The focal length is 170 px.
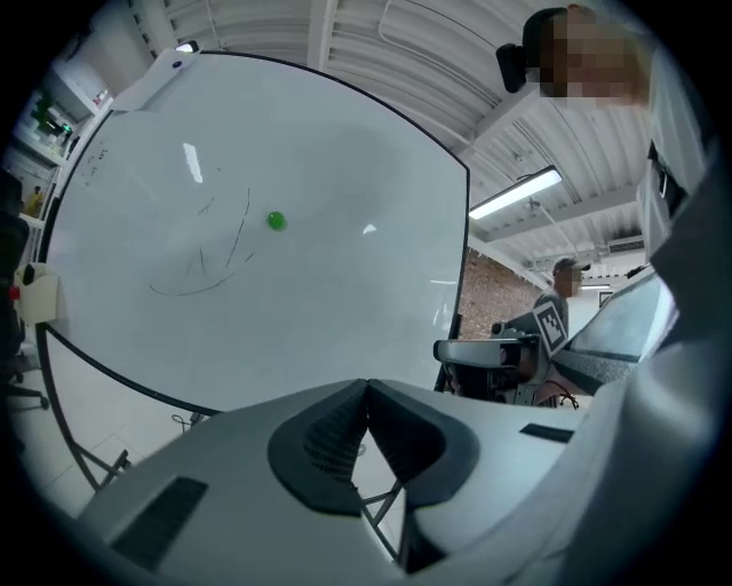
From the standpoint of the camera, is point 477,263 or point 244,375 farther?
point 477,263

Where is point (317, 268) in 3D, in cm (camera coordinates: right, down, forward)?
(-10.1, -4.4, 33.9)

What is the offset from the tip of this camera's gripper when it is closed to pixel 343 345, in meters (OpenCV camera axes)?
(-0.060, 0.068, 0.259)

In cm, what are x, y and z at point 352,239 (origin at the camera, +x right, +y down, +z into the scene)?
(-3.2, -11.2, 37.1)

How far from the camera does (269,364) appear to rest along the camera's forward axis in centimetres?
29.9

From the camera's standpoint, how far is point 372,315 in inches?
15.68

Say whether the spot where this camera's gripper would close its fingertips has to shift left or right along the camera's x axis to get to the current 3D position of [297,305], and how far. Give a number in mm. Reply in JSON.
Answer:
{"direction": "left", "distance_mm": 144}

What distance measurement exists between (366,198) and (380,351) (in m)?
0.376

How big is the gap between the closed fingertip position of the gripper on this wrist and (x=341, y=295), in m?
0.264

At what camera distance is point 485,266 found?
3.137m

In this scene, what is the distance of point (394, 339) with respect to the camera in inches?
16.96

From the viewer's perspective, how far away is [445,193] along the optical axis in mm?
511

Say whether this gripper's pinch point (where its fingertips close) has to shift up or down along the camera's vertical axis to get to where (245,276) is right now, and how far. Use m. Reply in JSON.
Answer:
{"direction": "up", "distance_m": 0.079}

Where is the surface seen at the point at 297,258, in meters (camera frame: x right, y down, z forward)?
(-0.136, -0.063, 0.321)

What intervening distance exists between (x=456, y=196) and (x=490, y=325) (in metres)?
3.632

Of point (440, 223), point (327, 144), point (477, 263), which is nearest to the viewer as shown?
point (327, 144)

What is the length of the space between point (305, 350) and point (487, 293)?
3.830 m

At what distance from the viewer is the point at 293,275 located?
1.044ft

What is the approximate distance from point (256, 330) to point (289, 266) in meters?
0.138

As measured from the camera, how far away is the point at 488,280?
315.4cm

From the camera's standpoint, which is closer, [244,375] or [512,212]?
[244,375]

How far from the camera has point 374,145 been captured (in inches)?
15.41

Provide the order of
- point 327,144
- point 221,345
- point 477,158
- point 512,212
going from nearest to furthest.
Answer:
point 221,345 < point 327,144 < point 477,158 < point 512,212

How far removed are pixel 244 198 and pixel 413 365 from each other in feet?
1.899

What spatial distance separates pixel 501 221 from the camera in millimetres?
2619

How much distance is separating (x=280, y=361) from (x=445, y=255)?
522mm

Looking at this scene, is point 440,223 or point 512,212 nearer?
point 440,223
